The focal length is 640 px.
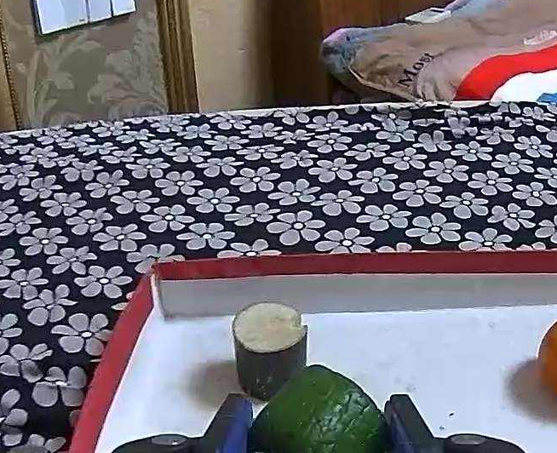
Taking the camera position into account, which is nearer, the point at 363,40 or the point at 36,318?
the point at 36,318

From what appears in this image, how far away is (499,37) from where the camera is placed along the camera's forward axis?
3.982 feet

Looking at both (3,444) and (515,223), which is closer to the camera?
(3,444)

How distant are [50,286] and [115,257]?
48 millimetres

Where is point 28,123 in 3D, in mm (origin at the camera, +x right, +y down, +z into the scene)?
(-394, -163, 944)

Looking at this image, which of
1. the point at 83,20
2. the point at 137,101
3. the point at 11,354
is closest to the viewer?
the point at 11,354

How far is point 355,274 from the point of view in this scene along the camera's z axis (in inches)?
13.13

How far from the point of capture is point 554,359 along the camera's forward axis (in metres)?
0.269

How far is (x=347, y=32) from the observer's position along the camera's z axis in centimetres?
118.7

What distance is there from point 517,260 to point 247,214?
20.2 cm

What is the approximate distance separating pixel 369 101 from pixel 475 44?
0.246 m

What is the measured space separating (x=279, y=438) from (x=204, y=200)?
364mm

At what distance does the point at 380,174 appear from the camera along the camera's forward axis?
49.8 cm

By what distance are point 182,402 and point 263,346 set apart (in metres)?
0.052

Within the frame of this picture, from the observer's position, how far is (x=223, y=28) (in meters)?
1.189

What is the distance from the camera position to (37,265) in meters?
0.415

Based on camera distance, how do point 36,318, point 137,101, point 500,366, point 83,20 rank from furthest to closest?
point 137,101
point 83,20
point 36,318
point 500,366

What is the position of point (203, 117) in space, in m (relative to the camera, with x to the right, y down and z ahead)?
(-0.076, -0.110, 0.631)

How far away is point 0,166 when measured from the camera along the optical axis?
21.99 inches

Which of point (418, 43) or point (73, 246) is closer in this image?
point (73, 246)

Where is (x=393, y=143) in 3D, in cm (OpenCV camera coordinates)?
(9.9, -7.3, 54.8)

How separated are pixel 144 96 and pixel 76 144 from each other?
50.5 cm

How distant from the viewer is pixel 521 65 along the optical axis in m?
1.082
